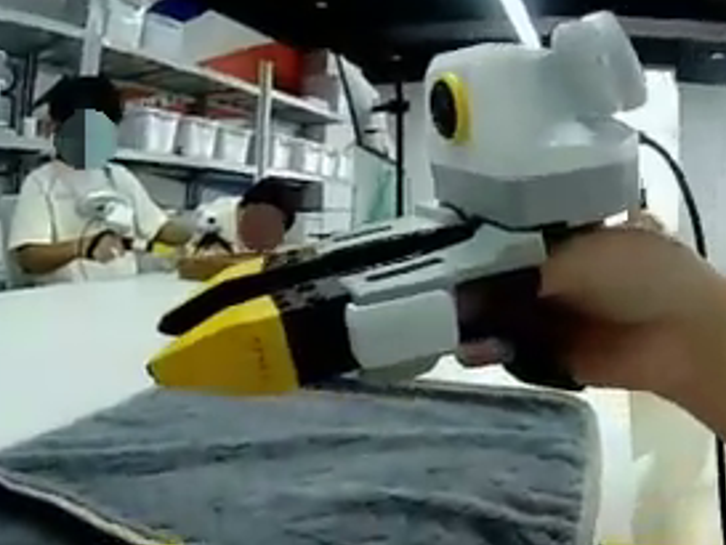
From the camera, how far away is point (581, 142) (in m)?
0.170

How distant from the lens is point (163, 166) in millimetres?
3104

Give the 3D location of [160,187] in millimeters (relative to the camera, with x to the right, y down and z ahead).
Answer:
(-1287, -551, 3404)

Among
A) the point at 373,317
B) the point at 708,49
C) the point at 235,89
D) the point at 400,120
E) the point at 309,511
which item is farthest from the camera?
the point at 708,49

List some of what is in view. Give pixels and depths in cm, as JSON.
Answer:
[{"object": "grey towel", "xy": [293, 543], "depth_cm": 22.0}]

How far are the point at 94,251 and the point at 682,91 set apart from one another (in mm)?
5236

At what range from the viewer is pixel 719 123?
4449mm

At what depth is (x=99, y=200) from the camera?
1494 millimetres

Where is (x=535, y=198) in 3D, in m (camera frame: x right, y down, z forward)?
(0.055, -0.024, 0.174)

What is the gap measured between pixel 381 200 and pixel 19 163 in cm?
188.9

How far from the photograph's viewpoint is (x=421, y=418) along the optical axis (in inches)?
14.89

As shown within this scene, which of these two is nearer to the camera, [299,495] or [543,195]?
[543,195]

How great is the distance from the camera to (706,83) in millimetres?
4467

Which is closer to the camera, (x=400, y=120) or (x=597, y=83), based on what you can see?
(x=597, y=83)

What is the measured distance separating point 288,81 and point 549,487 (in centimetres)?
449.3

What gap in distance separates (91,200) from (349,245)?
59.27 inches

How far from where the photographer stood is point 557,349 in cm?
21.3

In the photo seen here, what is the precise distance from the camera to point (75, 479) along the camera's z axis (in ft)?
0.851
